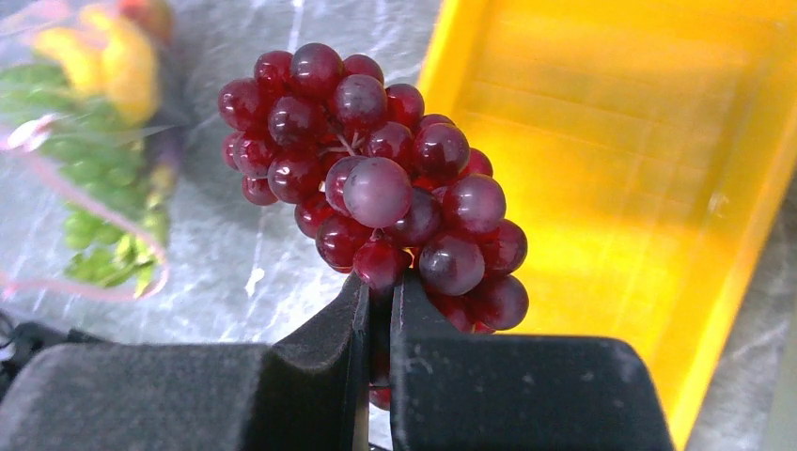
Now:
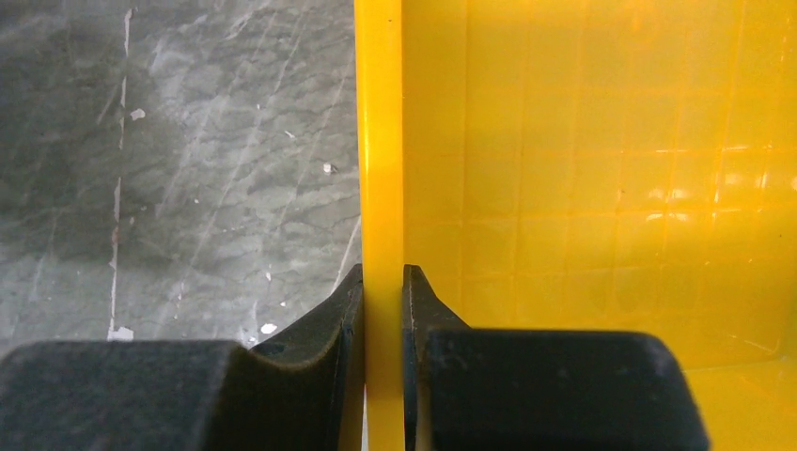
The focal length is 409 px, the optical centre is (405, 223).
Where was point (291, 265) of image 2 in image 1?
hidden
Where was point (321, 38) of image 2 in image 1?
hidden
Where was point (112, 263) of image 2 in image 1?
[258, 235]
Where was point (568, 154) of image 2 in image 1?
hidden
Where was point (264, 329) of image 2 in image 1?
[322, 287]
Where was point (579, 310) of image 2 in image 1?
hidden
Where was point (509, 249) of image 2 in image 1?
hidden
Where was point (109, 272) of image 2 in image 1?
[257, 240]
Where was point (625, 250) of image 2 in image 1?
hidden
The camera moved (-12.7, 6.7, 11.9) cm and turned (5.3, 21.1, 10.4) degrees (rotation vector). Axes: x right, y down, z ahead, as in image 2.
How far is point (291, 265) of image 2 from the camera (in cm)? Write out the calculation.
Match in image 1: hidden, so can't triangulate
Estimated depth ≈ 22.8 cm
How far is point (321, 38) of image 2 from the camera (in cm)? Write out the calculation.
Match in image 1: hidden, so can't triangulate
Estimated depth ≈ 23.9 cm
